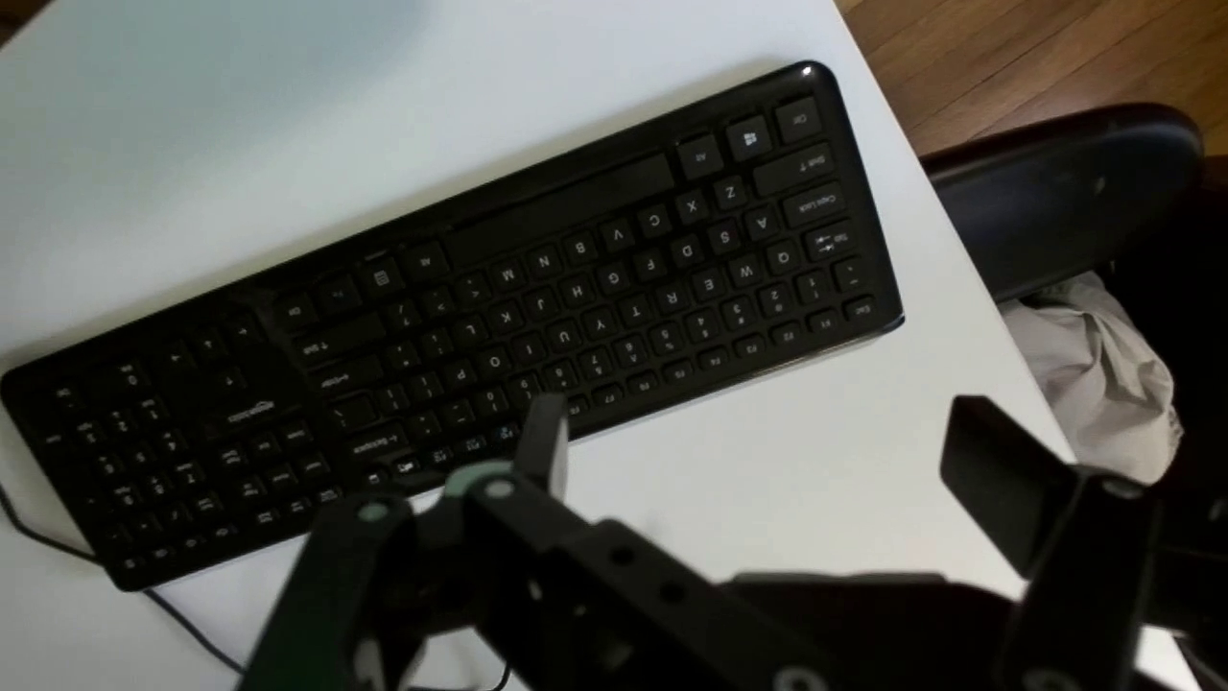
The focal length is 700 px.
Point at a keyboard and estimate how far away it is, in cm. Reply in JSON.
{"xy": [667, 262], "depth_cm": 34.3}
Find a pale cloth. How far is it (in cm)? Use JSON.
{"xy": [1101, 375], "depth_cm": 56.5}
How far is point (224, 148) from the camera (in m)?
0.34
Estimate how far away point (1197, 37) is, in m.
0.99
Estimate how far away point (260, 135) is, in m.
0.34
